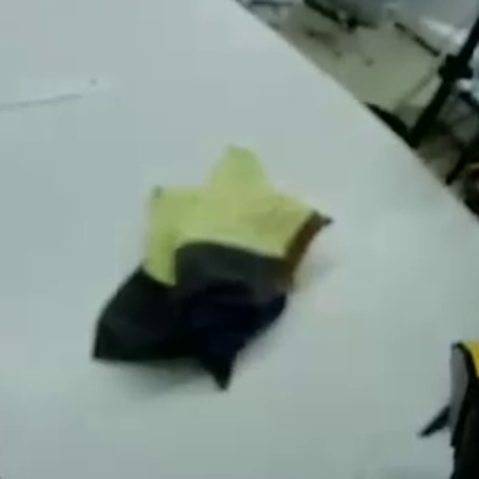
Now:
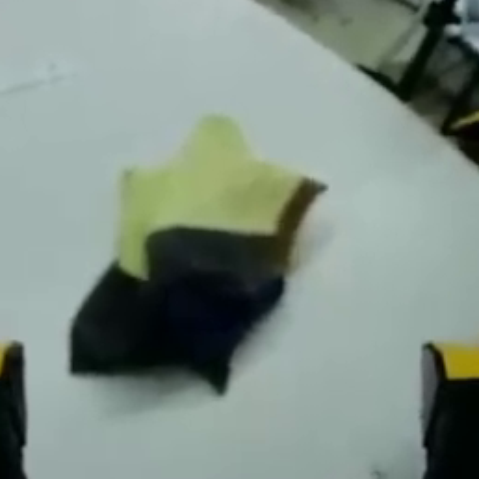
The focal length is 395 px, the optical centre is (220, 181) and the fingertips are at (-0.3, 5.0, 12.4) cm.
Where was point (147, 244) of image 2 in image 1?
[176, 254]
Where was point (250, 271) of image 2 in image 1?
[261, 286]
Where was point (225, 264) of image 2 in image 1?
[243, 277]
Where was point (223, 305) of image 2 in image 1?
[235, 313]
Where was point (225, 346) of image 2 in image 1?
[230, 349]
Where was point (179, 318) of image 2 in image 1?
[201, 320]
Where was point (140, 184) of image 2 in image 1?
[169, 201]
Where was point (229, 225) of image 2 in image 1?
[247, 245]
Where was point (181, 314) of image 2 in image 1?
[203, 317]
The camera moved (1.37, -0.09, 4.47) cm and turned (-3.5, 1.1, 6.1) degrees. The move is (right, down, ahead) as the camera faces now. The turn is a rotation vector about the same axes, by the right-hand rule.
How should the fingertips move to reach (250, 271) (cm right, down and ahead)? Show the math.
Match in image 1: (261, 286)
Lens distortion: small
Without the rotation = (261, 286) rotated by (3.5, -1.1, -6.1) degrees = (262, 256)
Disparity in y = 256 - 271 = -15 px
Pixels from centre = 256 - 181 = 75 px
Depth = (focal length * move down - pixels from centre * move ahead) / disparity = (395 * (-0.09) - 75 * 4.47) / (-15) = (-35.55 - 335.25) / (-15) = -370.8 / (-15) = 24.7 cm
Right of the camera = (x - centre x) * depth / focal length = (250 - 220) * 24.7 / 395 = 1.9 cm
Down from the camera = (y - centre y) * depth / focal length = (271 - 181) * 24.7 / 395 = 5.6 cm
From the fingertips = (right, down, depth) - fingertips = (1.9, 5.6, 24.7) - (-0.3, 5.0, 12.4) = (2.2, 0.6, 12.3) cm
Would closing now pinch that exact spot? no
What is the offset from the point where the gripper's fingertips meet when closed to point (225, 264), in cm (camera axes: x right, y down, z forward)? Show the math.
Match in image 1: (243, 277)
Lens distortion: small
Without the rotation = (243, 277) rotated by (3.5, -1.1, -6.1) degrees = (244, 249)
Disparity in x = 244 - 225 = 19 px
Pixels from centre = 244 - 220 = 24 px
Depth = (focal length * move right - pixels from centre * move ahead) / disparity = (395 * 1.37 - 24 * 4.47) / 19 = (541.15 - 107.28) / 19 = 433.87 / 19 = 22.8 cm
Right of the camera = (x - centre x) * depth / focal length = (225 - 220) * 22.8 / 395 = 0.3 cm
Down from the camera = (y - centre y) * depth / focal length = (264 - 181) * 22.8 / 395 = 4.8 cm
From the fingertips = (right, down, depth) - fingertips = (0.3, 4.8, 22.8) - (-0.3, 5.0, 12.4) = (0.6, -0.2, 10.4) cm
Would closing now pinch that exact spot? no
